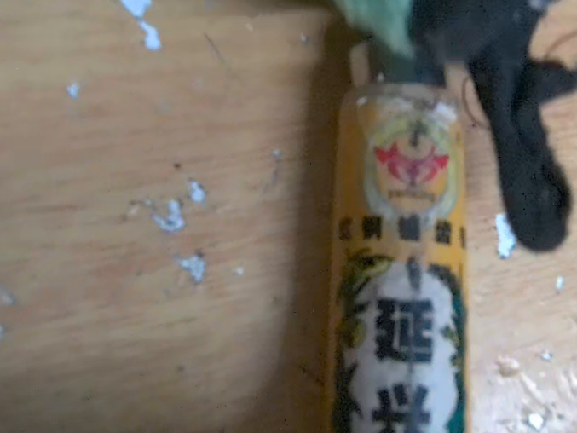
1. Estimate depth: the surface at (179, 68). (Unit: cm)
9.8 cm
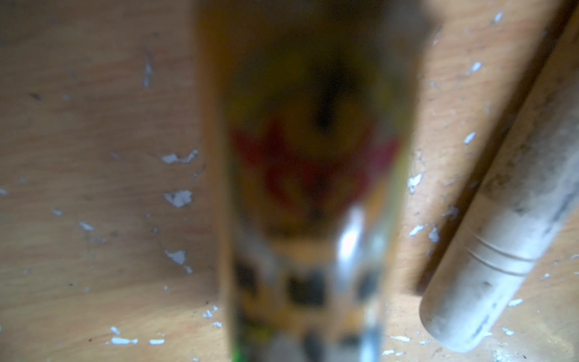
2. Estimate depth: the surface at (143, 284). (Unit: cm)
8.4 cm
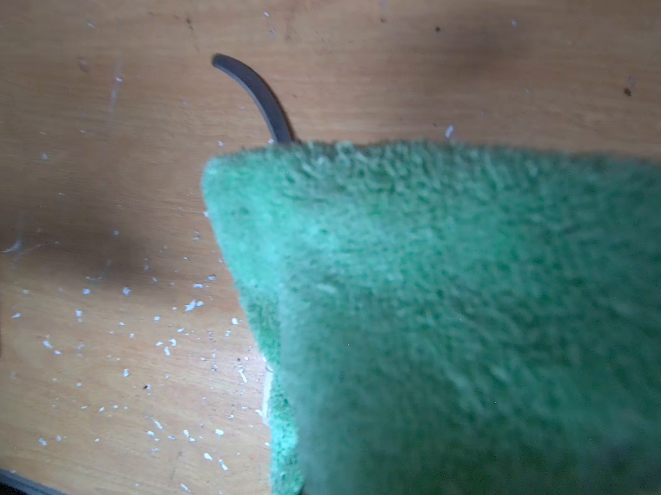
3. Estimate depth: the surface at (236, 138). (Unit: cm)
24.2 cm
